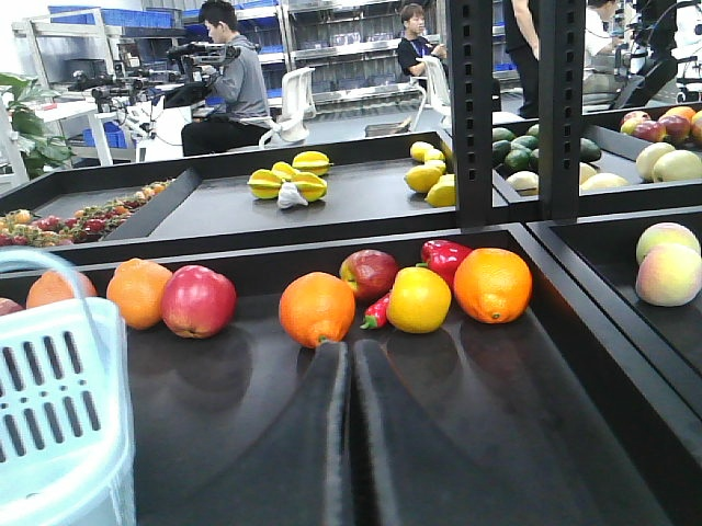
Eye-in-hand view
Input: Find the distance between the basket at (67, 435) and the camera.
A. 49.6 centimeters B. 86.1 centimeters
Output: A. 49.6 centimeters
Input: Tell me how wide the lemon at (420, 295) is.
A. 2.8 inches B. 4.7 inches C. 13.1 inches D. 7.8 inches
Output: A. 2.8 inches
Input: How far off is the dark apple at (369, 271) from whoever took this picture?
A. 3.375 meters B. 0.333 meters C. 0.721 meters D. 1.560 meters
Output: C. 0.721 meters
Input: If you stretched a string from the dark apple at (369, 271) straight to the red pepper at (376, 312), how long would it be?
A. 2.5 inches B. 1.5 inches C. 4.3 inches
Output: A. 2.5 inches
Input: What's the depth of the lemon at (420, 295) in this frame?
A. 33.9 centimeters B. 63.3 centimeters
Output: B. 63.3 centimeters
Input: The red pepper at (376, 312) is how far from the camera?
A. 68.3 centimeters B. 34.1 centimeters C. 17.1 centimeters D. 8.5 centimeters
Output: A. 68.3 centimeters
